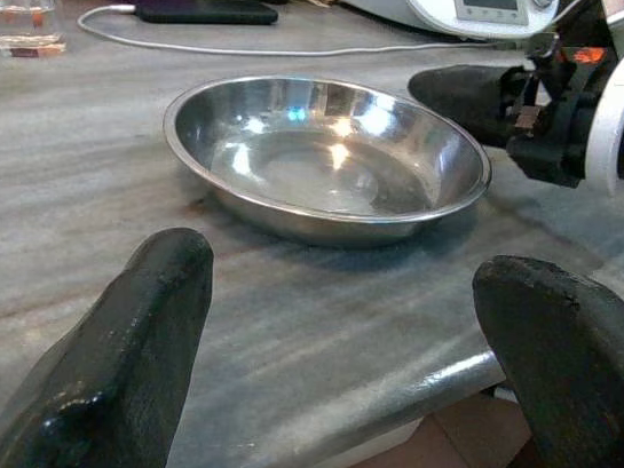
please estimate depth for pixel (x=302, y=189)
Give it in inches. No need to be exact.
9 in
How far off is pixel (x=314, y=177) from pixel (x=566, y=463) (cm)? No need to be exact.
18 cm
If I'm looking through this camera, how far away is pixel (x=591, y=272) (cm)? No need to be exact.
20 cm
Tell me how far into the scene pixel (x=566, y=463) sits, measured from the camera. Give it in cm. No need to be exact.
7 cm
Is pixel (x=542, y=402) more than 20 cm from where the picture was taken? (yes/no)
No
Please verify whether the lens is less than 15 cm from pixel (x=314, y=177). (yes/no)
No
